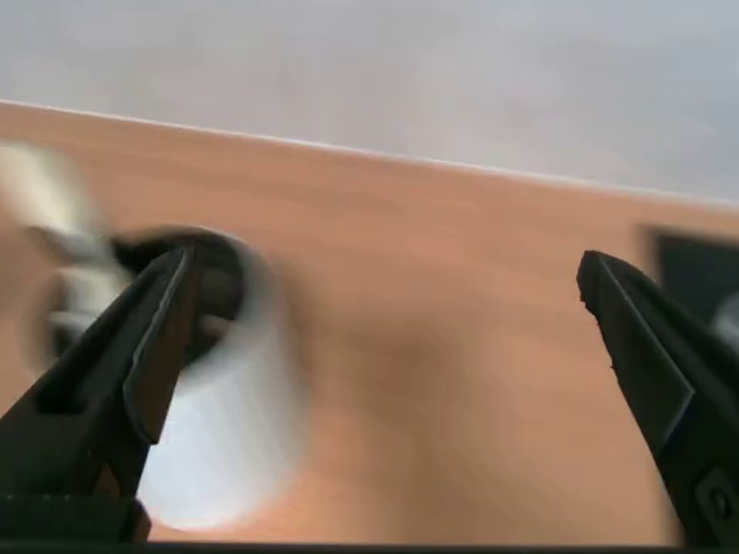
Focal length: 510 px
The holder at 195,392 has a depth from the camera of 320 millimeters.
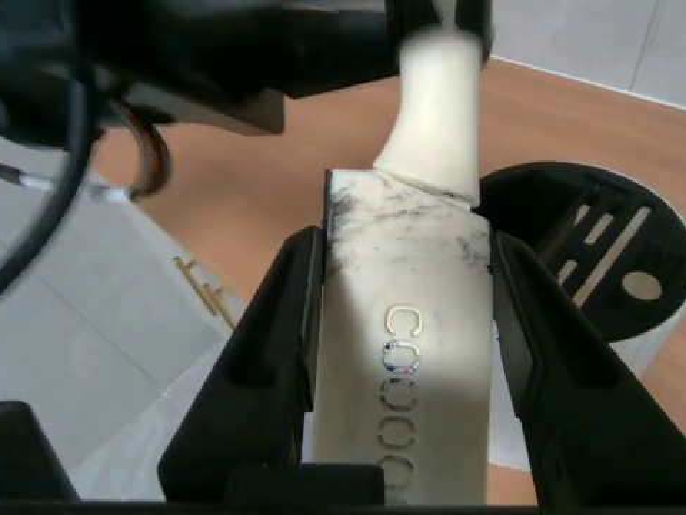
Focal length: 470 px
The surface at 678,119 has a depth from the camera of 581 millimeters.
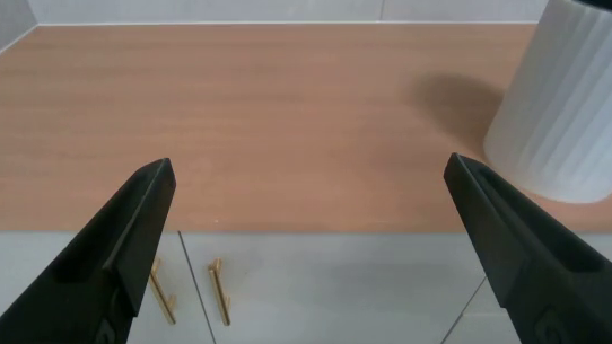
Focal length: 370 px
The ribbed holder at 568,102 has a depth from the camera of 352 millimeters.
